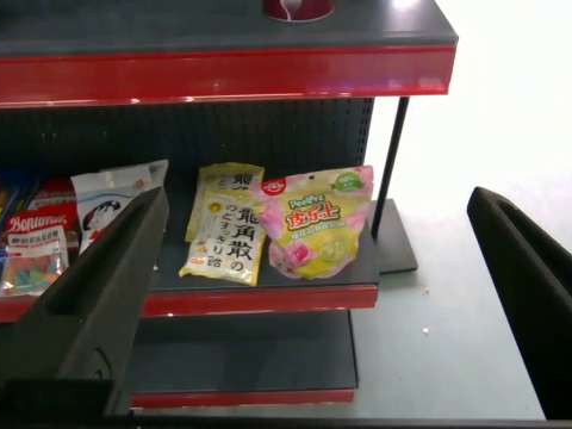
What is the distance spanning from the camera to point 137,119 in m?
0.772

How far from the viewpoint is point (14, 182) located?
2.570 feet

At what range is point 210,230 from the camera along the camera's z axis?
0.711m

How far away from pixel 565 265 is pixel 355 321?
1.139m

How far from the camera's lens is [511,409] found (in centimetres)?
103.5

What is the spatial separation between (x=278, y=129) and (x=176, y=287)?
1.201ft

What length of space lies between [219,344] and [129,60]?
2.787ft

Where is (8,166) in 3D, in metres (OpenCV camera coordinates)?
(-0.593, -0.103, 0.830)

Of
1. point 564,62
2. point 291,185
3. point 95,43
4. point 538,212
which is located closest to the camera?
point 95,43

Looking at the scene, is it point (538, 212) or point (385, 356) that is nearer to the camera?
point (385, 356)

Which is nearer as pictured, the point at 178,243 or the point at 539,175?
the point at 178,243

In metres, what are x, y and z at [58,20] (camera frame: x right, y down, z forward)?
(-0.215, -0.183, 0.367)

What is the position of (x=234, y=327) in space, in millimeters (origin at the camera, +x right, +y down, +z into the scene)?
(-141, 306, 1058)

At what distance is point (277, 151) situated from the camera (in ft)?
2.719

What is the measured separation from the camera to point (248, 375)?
980 mm

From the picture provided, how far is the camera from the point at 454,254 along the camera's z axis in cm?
133.1

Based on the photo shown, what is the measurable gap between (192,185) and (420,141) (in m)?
1.173

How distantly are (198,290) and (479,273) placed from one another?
1.008 metres

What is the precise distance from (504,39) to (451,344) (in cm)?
172.1

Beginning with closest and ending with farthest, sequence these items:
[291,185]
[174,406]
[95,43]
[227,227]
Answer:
[95,43] → [291,185] → [227,227] → [174,406]

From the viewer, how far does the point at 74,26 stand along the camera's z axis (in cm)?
35.7

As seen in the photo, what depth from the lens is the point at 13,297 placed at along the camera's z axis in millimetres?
660

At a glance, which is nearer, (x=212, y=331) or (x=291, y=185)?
(x=291, y=185)
